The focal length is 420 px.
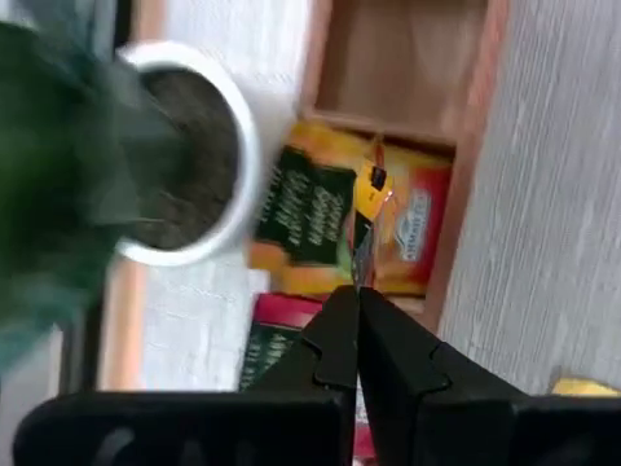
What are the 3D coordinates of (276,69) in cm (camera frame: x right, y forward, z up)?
(-1.9, 23.4, 9.1)

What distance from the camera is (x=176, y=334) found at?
277mm

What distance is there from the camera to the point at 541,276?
0.644 ft

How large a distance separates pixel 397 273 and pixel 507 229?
0.219 ft

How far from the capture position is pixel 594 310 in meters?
0.190

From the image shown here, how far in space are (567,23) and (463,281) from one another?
127 millimetres

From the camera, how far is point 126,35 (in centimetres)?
26.3

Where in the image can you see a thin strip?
[361, 253]

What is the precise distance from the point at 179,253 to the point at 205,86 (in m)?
0.070

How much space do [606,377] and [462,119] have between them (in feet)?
0.457

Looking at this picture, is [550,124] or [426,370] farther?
[550,124]

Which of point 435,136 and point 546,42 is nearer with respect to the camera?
point 435,136

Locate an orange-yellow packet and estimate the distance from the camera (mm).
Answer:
(329, 214), 167 mm

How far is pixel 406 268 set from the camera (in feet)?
0.575

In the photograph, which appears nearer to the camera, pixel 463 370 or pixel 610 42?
pixel 463 370

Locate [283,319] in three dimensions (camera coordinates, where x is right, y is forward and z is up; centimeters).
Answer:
(-1.1, 17.3, -3.6)

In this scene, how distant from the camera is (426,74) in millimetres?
200

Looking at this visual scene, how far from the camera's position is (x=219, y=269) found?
0.261 meters

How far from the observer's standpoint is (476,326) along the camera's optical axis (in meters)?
0.209
